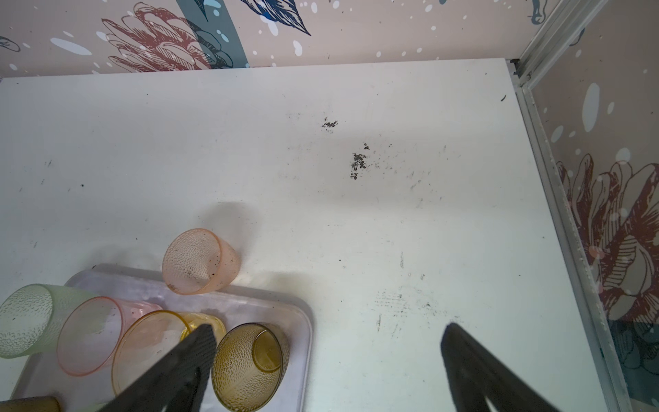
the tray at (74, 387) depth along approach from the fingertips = 11.4 centimetres
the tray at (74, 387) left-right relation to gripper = left
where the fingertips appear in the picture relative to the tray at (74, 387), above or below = above
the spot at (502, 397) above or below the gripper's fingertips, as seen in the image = below
